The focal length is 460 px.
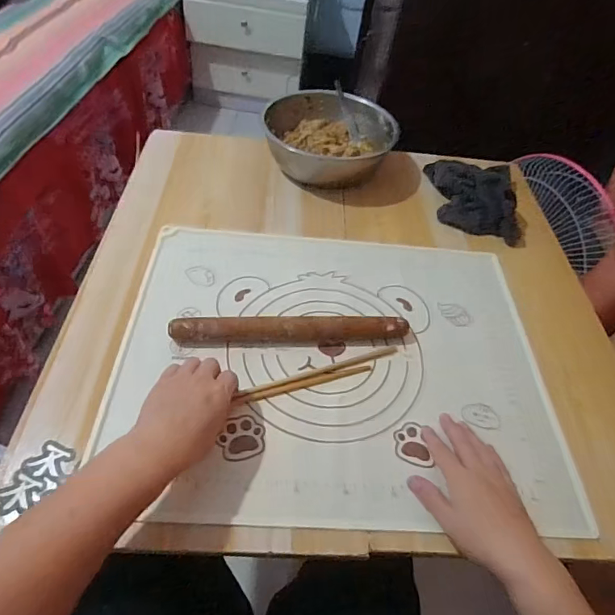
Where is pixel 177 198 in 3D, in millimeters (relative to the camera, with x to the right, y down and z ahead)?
(-201, -170, 714)

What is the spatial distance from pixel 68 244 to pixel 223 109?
108.9 centimetres

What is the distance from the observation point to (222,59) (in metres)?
1.792

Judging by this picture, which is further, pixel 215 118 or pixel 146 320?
pixel 215 118

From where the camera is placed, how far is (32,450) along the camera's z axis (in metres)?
0.450

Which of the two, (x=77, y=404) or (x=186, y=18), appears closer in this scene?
(x=77, y=404)

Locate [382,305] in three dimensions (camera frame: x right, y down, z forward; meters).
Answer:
(0.101, -0.003, 0.616)

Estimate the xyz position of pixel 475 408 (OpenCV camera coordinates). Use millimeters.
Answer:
(192, 115, 524)

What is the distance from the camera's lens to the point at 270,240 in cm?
68.0

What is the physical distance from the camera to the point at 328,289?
24.51 inches

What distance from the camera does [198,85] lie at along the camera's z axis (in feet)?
6.133

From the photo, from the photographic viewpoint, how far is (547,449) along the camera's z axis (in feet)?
1.621

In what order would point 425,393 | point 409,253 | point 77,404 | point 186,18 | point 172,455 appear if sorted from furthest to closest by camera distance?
point 186,18
point 409,253
point 425,393
point 77,404
point 172,455

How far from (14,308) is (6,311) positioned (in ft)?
0.071

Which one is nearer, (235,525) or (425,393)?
(235,525)

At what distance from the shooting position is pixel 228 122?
1.953m

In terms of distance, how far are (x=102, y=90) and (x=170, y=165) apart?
62.2cm

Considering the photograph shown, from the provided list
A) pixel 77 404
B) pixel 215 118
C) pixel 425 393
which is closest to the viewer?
pixel 77 404

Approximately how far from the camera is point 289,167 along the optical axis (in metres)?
0.751

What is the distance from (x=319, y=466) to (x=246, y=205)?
1.417 feet

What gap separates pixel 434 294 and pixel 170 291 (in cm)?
35.6

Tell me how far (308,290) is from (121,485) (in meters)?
0.348

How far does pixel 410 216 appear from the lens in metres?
0.742
